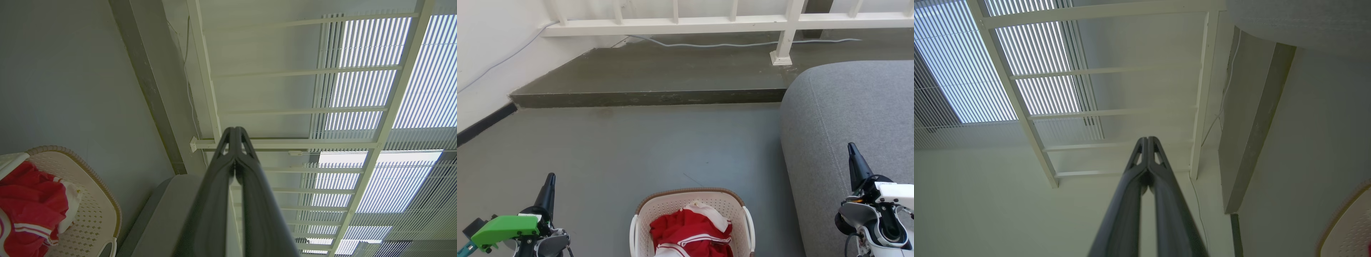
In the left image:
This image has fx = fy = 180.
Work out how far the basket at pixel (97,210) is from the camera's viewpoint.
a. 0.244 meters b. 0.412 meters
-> b. 0.412 meters
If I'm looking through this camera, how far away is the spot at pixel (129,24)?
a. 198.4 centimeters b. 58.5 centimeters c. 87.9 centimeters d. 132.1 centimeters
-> b. 58.5 centimeters
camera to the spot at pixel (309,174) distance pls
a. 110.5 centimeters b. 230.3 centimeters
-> a. 110.5 centimeters
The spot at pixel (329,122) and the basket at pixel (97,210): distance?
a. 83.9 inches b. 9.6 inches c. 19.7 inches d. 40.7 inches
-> d. 40.7 inches
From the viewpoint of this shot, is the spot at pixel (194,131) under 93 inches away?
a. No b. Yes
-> b. Yes
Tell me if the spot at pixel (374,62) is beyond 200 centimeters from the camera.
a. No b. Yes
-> a. No
